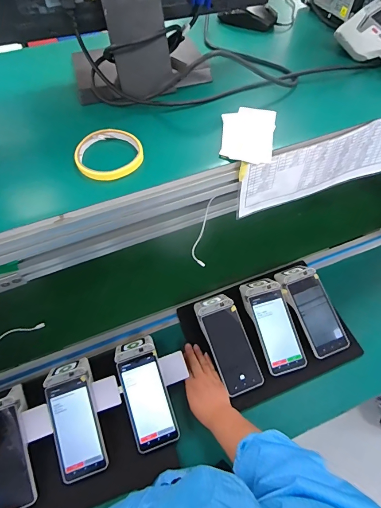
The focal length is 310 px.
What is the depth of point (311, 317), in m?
0.682
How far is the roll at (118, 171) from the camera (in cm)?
41.2
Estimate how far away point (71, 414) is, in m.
0.569
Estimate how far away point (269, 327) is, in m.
0.666
